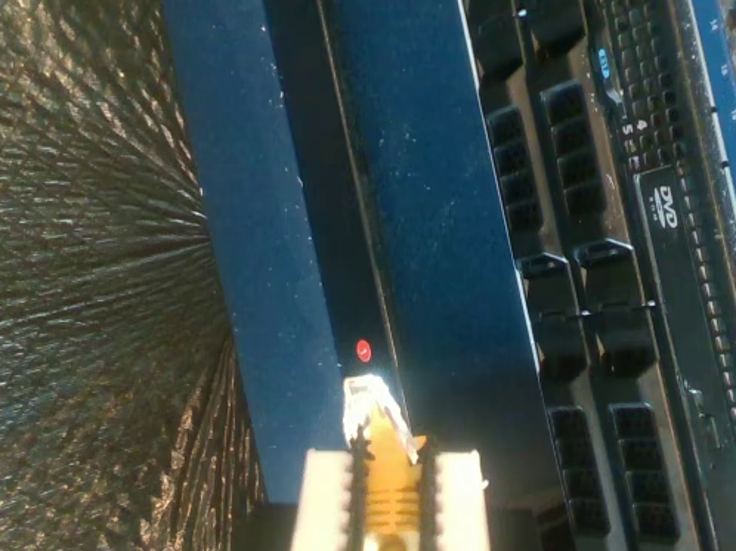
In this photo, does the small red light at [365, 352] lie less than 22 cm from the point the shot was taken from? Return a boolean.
False

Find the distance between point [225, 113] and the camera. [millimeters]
The camera is 435 mm from point [225, 113].

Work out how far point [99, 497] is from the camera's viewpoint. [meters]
The camera is 0.329 m from point [99, 497].

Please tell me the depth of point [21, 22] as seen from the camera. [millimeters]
Its depth is about 338 mm.

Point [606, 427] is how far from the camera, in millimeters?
Roughly 313 mm from the viewpoint.

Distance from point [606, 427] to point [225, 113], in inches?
approx 9.2 in

